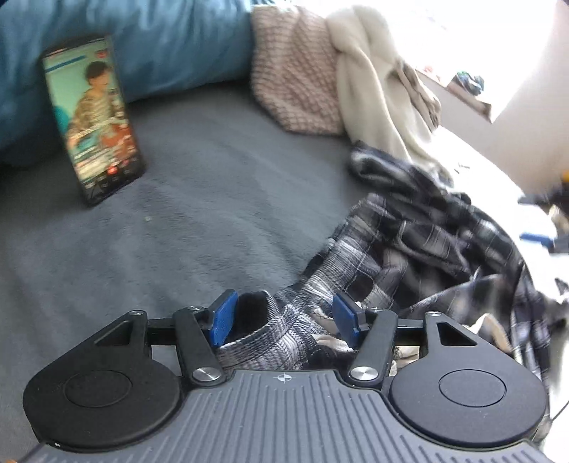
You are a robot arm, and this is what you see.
Checking: how far is the phone near [94, 118] from my camera right now?
[a] 17.7 centimetres [b] 29.9 centimetres [c] 50.4 centimetres
Answer: a
Are the camera and the grey bedspread near [213, 214] separated by more than 30 centimetres?
[a] No [b] Yes
Answer: a
Determine whether the point at [133, 294] is located at a distance greater than 30 centimetres from the camera.
[a] Yes [b] No
Answer: b
